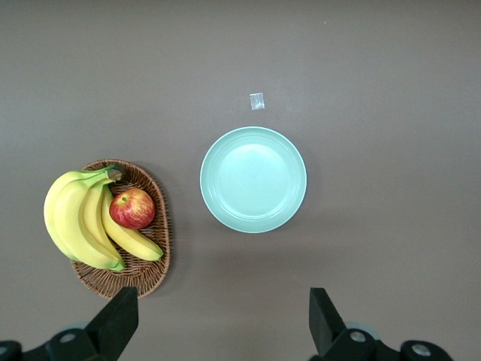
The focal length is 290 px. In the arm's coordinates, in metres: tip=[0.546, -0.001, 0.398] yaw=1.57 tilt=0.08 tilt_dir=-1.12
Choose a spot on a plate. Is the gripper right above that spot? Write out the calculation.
Plate: at (252, 171)
Where the gripper would land: (253, 190)
Gap right in the image ≈ 0.000 m
Gap up in the image ≈ 0.037 m
Image right, in the arm's axes = (cos(yaw), sin(yaw)) = (cos(1.57), sin(1.57)) = (0.001, 1.000)
Image up, in the arm's axes = (-sin(yaw), cos(yaw)) = (-1.000, 0.001)
Move = gap right × image right + gap up × image up = 0.000 × (0.001, 1.000) + 0.037 × (-1.000, 0.001) = (-0.037, 0.000) m
Target = tip + move = (0.546, -0.001) + (-0.037, 0.000) = (0.509, -0.001) m
Length of the move = √((-0.037)² + 0.000²) = 0.037 m
Lined up (within 0.02 m)? 0.037 ≥ 0.02, so no
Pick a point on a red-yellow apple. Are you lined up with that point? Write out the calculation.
Red-yellow apple: at (132, 207)
Where the gripper would land: (253, 190)
Gap right in the image ≈ -0.209 m
Gap up in the image ≈ -0.018 m
Image right, in the arm's axes = (cos(yaw), sin(yaw)) = (cos(1.57), sin(1.57)) = (0.001, 1.000)
Image up, in the arm's axes = (-sin(yaw), cos(yaw)) = (-1.000, 0.001)
Move = gap right × image right + gap up × image up = -0.209 × (0.001, 1.000) + (-0.018) × (-1.000, 0.001) = (0.018, -0.209) m
Target = tip + move = (0.546, -0.001) + (0.018, -0.209) = (0.564, -0.210) m
Length of the move = √(0.018² + (-0.209)²) = 0.210 m
Lined up (within 0.02 m)? 0.210 ≥ 0.02, so no
